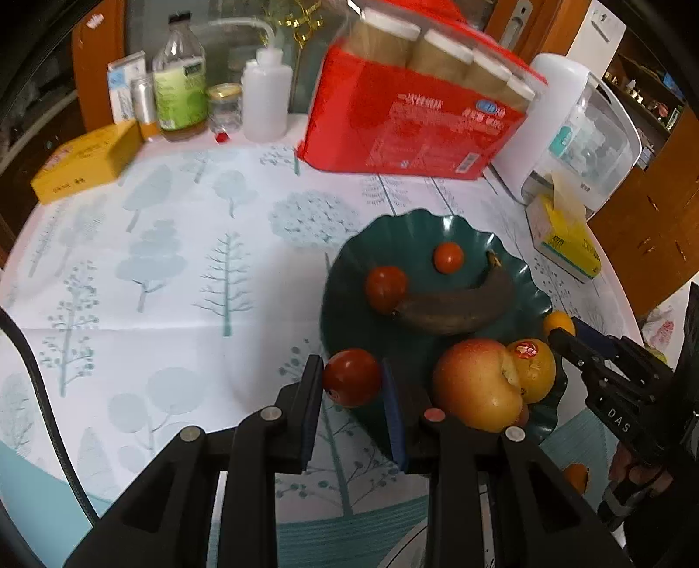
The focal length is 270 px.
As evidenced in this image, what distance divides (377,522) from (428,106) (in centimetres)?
35.5

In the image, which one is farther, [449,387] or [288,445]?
[449,387]

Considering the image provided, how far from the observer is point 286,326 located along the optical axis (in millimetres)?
188

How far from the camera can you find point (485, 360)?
0.447 ft

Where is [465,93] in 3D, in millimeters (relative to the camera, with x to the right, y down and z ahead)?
(121, -209, 198)

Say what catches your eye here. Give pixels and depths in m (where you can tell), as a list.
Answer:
- green plate (393, 227): 0.228 m
- yellow box (83, 162)
- table (175, 262): 0.191 m
- red tomato (352, 378): 0.109 m

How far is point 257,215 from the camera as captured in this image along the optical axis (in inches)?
9.19

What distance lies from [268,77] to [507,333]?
1.244 feet

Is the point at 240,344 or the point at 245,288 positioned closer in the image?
the point at 240,344

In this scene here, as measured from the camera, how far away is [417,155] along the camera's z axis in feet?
0.925

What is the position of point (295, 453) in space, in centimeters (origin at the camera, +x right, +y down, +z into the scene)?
(-1.4, 4.2, 6.3)

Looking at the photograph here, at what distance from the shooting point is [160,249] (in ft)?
0.636

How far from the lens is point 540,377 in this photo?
15.6 centimetres

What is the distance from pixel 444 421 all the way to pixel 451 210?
291mm

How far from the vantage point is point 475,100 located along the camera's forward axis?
20.8cm

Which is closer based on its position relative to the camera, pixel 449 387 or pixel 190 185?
pixel 449 387

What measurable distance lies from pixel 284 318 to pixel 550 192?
0.433m

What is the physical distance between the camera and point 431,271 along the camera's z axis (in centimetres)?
23.5
